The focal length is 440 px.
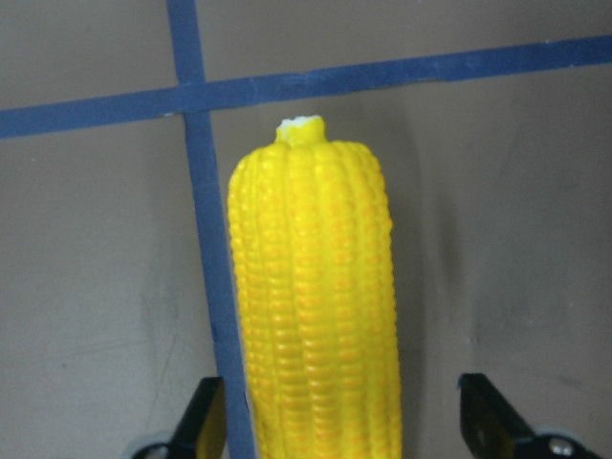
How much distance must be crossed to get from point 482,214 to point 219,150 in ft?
0.332

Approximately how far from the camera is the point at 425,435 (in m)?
0.135

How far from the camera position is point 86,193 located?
164mm

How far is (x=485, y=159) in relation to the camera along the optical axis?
16.5 cm

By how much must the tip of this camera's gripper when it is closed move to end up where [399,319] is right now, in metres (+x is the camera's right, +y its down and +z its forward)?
(0.023, -0.024, 0.010)

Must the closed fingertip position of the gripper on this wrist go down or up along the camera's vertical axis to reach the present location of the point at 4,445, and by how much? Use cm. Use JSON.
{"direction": "down", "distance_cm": 2.7}

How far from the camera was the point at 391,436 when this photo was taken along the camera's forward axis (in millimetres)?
136

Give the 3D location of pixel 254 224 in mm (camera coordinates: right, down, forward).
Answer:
(-15, -2, 126)

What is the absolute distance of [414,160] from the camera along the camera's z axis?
0.541 ft

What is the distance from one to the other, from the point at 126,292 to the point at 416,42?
14.2 centimetres

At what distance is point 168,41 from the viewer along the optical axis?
160 millimetres

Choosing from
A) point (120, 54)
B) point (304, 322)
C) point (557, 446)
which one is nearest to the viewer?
point (557, 446)

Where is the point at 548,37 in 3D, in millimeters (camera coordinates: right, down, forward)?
(88, -71, 162)

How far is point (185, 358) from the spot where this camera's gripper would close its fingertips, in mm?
60

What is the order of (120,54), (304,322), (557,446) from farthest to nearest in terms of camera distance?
(120,54), (304,322), (557,446)

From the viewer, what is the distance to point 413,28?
0.528ft

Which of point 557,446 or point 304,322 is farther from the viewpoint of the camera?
point 304,322

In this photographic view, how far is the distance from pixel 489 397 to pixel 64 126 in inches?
6.56

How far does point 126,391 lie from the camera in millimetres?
172

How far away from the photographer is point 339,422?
128mm

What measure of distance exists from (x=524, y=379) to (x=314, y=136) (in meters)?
0.127

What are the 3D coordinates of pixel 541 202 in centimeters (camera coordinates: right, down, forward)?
(8.8, -1.1, 16.7)

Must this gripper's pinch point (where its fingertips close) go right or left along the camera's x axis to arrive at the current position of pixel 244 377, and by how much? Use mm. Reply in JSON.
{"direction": "left", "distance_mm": 37}

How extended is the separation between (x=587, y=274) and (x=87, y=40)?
206 millimetres

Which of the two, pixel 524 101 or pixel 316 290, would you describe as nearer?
pixel 316 290

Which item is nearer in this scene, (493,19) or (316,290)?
(316,290)

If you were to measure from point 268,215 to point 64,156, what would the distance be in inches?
3.58
